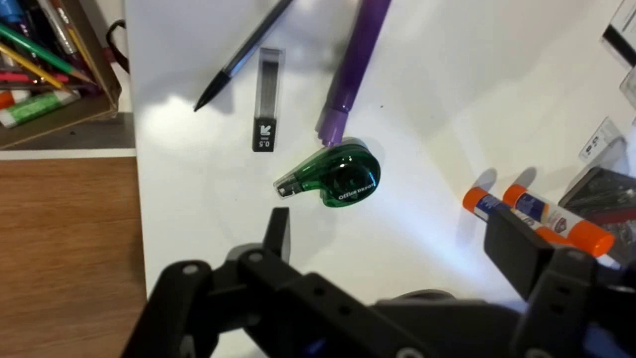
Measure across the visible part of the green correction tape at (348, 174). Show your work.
True span ≈ 5.4 cm
Opposite edges: (314, 153), (345, 206)
Apparent span = √((345 − 314)² + (206 − 153)²) = 61 px
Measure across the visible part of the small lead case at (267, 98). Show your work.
True span ≈ 7.1 cm
Opposite edges: (263, 152), (271, 48)
Apparent span = √((271 − 263)² + (152 − 48)²) = 104 px
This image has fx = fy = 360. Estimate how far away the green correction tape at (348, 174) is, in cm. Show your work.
Depth = focal length × true span ÷ apparent span = 360 × 5.4 ÷ 61 = 31.9 cm
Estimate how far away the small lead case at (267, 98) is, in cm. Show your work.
Depth = focal length × true span ÷ apparent span = 360 × 7.1 ÷ 104 = 24.6 cm
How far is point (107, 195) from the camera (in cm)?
95.4
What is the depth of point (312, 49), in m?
0.252
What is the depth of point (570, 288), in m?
0.092
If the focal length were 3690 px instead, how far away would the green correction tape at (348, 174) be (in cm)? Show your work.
Depth = focal length × true span ÷ apparent span = 3690 × 5.4 ÷ 61 = 326.7 cm
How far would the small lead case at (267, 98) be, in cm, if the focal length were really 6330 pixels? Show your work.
Depth = focal length × true span ÷ apparent span = 6330 × 7.1 ÷ 104 = 432.1 cm
